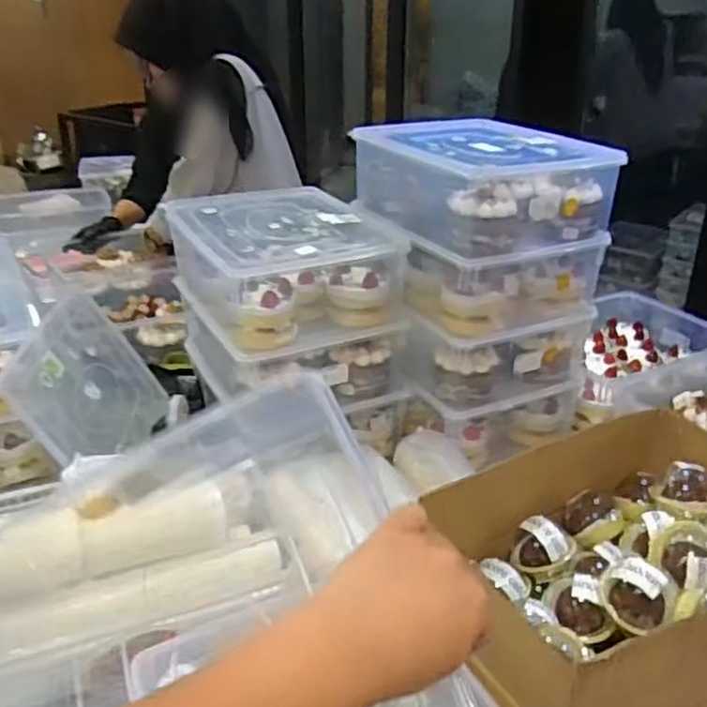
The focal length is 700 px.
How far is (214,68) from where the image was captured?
4.853 feet

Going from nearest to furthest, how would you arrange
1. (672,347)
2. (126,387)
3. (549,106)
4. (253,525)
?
(253,525) → (126,387) → (672,347) → (549,106)

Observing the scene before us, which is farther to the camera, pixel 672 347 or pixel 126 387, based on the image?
pixel 672 347

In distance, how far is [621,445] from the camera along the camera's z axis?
91.0 centimetres

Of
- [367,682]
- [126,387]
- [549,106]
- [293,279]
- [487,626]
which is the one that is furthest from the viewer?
[549,106]

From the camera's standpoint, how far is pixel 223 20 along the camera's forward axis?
1539 mm

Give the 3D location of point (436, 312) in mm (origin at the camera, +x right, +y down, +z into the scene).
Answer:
(124, -61, 1048)

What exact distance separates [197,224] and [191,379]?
10.55 inches

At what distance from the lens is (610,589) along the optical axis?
2.436ft

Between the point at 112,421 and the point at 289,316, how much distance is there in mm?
412

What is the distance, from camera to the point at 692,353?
1360 millimetres

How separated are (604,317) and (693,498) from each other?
78.6cm

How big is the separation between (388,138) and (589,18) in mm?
1573

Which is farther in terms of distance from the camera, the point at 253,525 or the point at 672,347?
the point at 672,347

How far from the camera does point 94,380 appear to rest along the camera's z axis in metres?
1.174

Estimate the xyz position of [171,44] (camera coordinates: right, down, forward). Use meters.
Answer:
(-0.404, -0.684, 1.548)

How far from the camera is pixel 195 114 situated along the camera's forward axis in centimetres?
151.7

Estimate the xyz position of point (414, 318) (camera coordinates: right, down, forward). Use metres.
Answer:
(0.095, -0.054, 1.083)

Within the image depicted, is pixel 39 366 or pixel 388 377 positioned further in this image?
pixel 388 377

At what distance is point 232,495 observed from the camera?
0.937 meters

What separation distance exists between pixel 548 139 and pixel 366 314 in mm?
403

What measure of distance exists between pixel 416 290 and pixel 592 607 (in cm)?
49.3

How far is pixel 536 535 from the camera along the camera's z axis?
835mm
